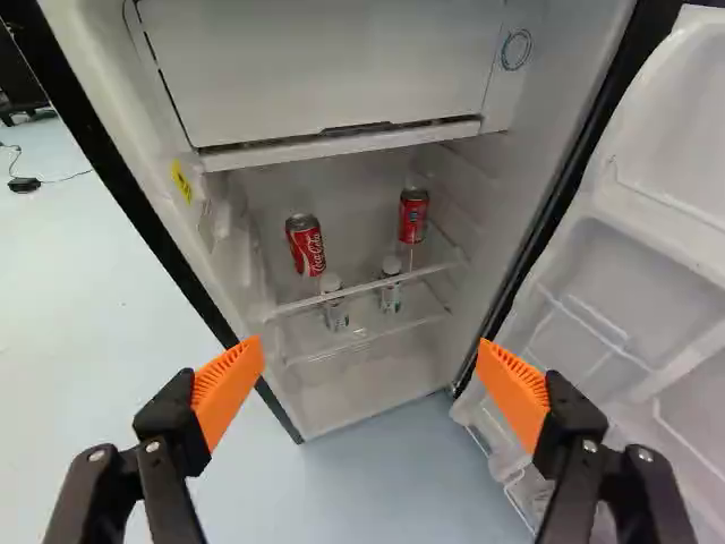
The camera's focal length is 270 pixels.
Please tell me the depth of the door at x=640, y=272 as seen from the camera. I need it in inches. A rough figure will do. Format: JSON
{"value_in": 10}
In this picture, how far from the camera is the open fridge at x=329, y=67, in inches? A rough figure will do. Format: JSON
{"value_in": 10}
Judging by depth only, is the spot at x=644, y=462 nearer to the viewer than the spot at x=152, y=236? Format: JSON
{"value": true}
